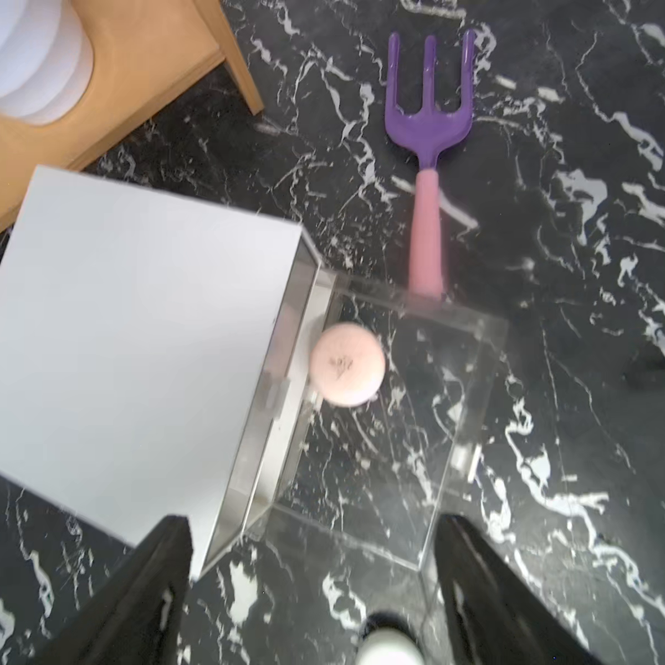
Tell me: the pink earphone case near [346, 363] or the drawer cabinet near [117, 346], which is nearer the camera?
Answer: the drawer cabinet
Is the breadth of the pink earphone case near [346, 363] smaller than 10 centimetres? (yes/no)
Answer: yes
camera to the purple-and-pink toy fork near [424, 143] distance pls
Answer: 30.7 centimetres
